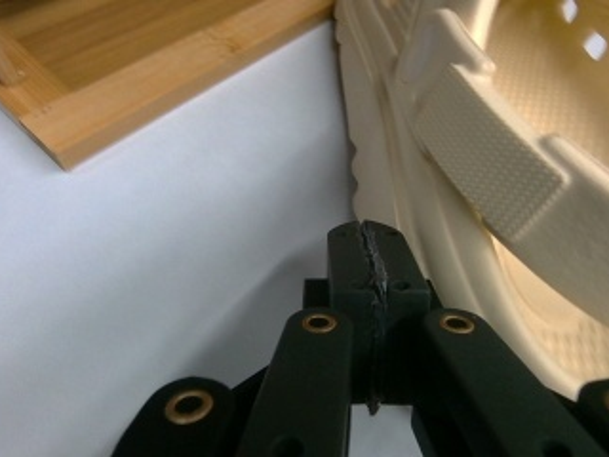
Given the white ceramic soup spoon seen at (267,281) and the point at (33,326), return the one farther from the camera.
Not in frame
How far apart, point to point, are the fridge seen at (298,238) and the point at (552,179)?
Fridge not visible
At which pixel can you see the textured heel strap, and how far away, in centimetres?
(482,155), 8.4 cm
